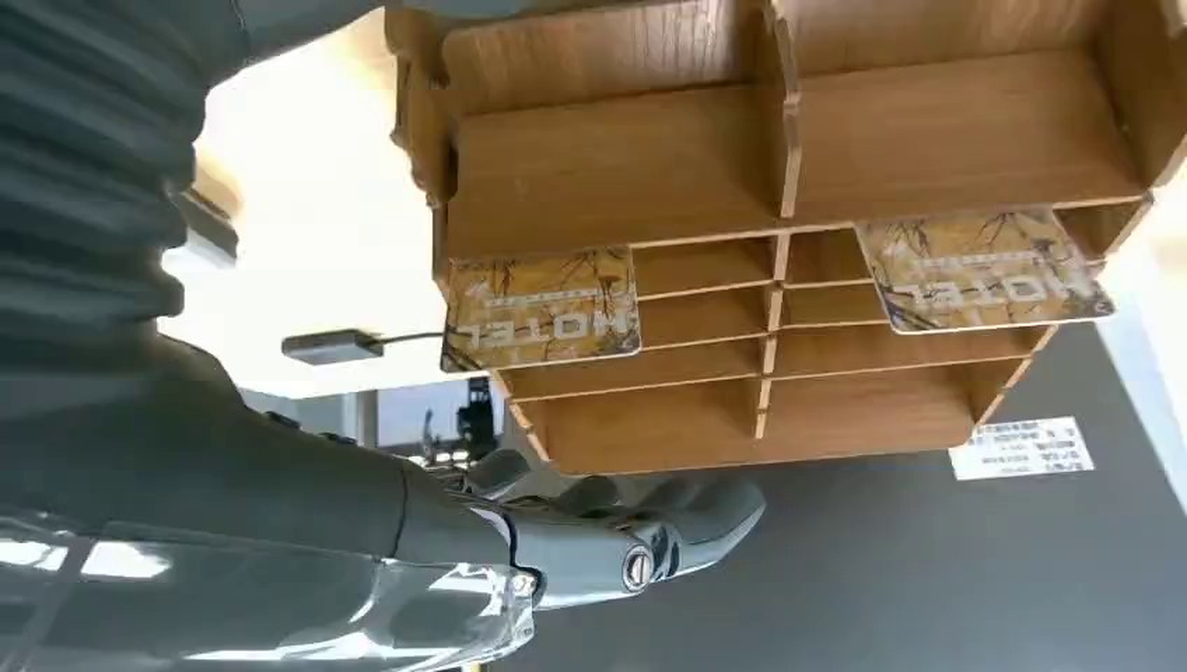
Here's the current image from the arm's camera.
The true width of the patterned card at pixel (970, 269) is 5.3 centimetres.
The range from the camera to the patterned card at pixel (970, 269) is 16.2 centimetres.
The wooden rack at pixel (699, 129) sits 19.0 centimetres from the camera.
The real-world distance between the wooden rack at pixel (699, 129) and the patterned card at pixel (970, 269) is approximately 8.8 centimetres.
